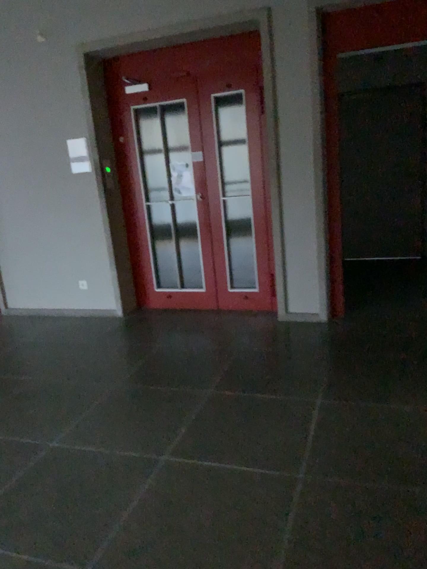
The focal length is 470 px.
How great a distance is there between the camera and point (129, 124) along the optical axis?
445 cm

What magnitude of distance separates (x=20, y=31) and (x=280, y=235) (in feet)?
9.84

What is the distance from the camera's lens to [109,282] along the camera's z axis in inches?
183

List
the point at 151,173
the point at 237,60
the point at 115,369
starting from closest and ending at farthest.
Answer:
the point at 115,369, the point at 237,60, the point at 151,173

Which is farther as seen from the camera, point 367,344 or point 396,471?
point 367,344

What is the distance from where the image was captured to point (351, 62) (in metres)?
3.78

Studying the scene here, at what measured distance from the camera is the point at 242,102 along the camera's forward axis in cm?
403

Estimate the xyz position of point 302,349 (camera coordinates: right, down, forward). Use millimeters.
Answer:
(664, 523, 3502)

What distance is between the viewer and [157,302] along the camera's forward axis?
4719mm

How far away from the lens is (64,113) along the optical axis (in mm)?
4359

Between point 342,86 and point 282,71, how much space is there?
671 millimetres

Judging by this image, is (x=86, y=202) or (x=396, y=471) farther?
(x=86, y=202)

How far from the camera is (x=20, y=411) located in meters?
2.96

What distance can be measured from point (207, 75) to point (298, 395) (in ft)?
9.13

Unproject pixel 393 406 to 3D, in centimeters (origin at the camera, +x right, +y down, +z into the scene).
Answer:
(100, 71, 262)

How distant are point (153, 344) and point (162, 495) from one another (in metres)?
1.86

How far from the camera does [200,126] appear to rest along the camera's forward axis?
418cm

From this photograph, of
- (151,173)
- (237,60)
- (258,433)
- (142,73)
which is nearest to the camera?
(258,433)

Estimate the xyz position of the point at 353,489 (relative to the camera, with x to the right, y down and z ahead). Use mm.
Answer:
(597, 892, 2006)

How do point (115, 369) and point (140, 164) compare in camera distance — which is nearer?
point (115, 369)

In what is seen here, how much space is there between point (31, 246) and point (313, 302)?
2897mm

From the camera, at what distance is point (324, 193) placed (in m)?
3.79

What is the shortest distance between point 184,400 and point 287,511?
1.12 meters
